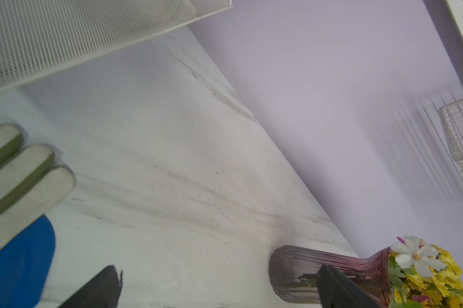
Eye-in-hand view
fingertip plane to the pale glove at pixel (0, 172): 141 millimetres
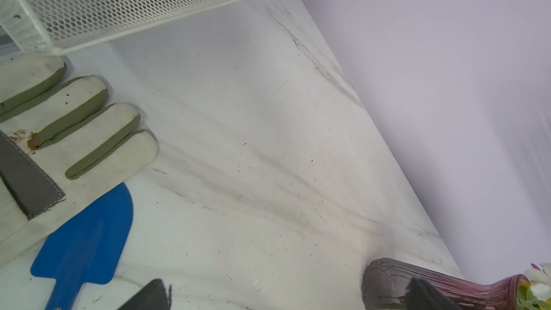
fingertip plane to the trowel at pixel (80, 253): 106 millimetres
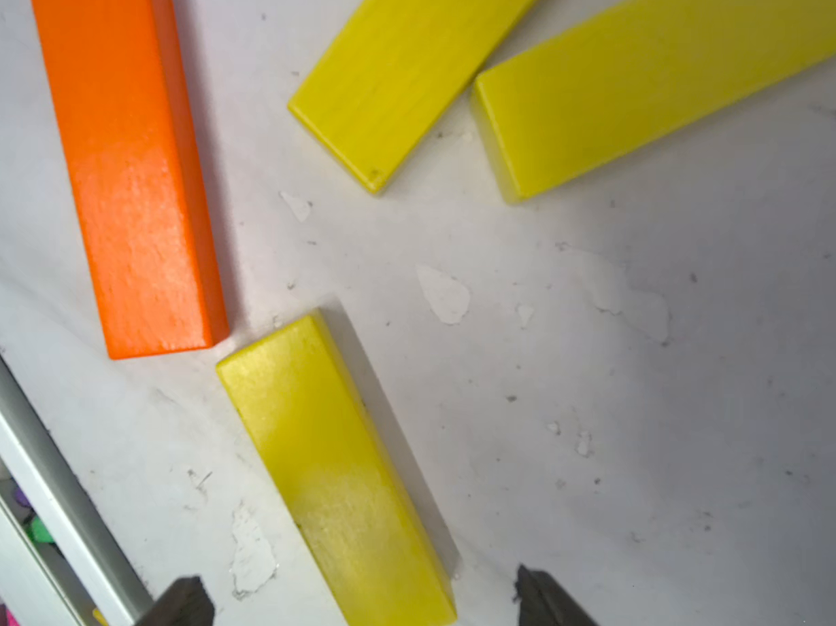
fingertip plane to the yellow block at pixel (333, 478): 33 millimetres
